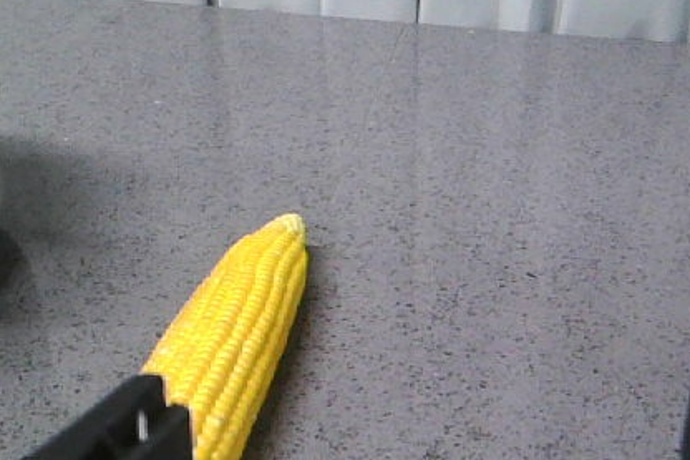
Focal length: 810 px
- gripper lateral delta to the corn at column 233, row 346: left: 8.0 cm
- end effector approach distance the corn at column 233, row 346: 19.3 cm
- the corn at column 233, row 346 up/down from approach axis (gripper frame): down: 10.1 cm
